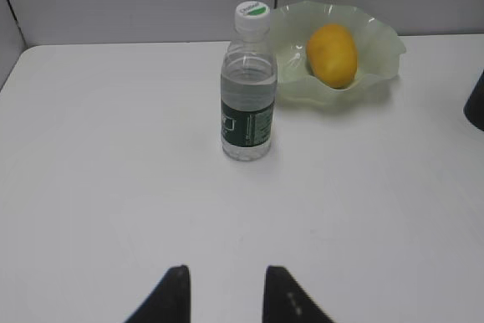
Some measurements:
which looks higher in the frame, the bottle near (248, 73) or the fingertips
The bottle near (248, 73).
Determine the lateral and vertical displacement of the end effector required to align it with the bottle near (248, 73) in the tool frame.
Right by 2.7 cm; up by 3.1 cm.
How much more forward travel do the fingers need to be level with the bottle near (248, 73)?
31.4 cm.
